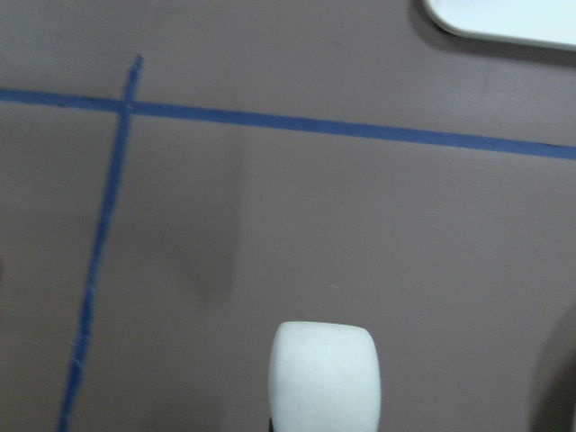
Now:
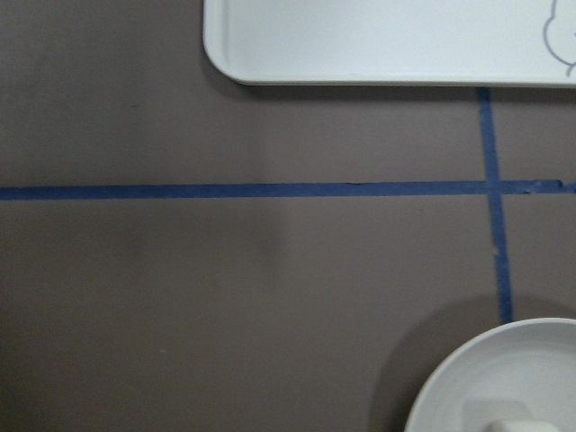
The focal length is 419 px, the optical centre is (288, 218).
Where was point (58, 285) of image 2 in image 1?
[283, 225]
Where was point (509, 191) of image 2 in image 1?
out of view
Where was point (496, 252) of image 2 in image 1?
out of view
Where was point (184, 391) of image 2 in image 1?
[409, 346]
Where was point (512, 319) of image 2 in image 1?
out of view
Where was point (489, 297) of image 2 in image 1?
out of view
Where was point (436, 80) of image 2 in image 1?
out of view
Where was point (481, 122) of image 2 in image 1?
out of view
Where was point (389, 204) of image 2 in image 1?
out of view
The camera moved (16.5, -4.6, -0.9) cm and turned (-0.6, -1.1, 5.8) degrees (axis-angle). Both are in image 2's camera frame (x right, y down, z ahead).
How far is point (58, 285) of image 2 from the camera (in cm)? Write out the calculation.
Match in image 1: (283, 225)
Lens distortion: small
Corrected for the turn = (283, 225) rotated by (0.6, 1.1, -5.8) degrees = (292, 221)
Disparity in x = 292 - 58 = 234 px
Pixels from centre = 292 - 288 = 4 px
Depth = (focal length · move right - pixels from centre · move ahead) / disparity = (419 · 16.5 - 4 · (-0.9)) / 234 = (6913.5 - (-3.6)) / 234 = 6917.1 / 234 = 29.6 cm
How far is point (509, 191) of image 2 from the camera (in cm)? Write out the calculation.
Match in image 1: out of view, so can't triangulate
Estimated depth ≈ 29.6 cm
